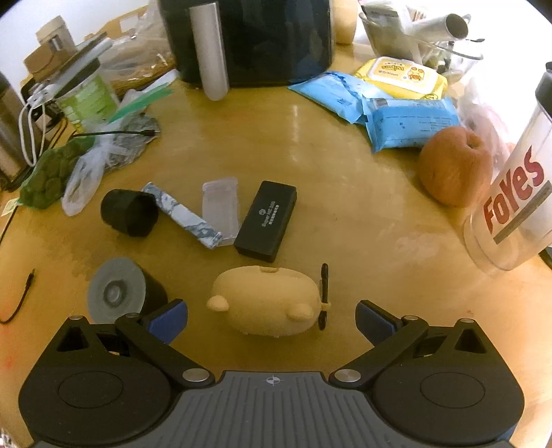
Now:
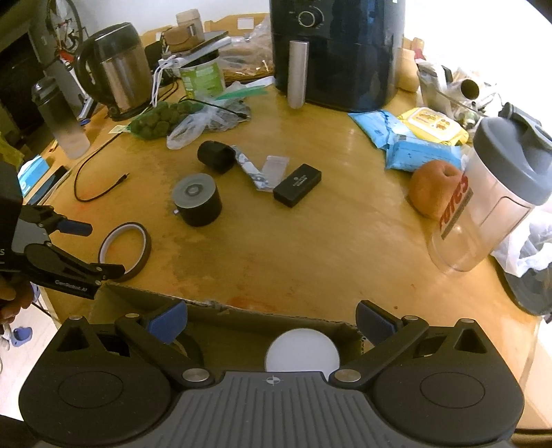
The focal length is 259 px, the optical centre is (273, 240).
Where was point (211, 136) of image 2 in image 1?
[115, 179]
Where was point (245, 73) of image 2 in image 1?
[139, 77]
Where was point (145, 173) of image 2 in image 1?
[52, 262]
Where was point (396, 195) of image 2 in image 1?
[402, 187]
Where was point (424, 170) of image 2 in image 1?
[441, 146]
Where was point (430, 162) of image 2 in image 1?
[442, 133]
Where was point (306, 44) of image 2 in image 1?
[214, 5]
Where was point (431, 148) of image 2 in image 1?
[422, 108]
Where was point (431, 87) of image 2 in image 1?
[388, 30]
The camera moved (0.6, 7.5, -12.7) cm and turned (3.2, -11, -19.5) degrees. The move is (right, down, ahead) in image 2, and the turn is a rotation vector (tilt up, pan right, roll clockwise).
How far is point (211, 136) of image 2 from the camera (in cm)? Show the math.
Same point in image 1: (115, 179)
Lens distortion: too large to triangulate
Estimated depth ~ 43.7 cm
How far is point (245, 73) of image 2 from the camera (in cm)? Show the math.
Same point in image 1: (139, 77)
Lens distortion: too large to triangulate
Estimated depth ~ 55.6 cm
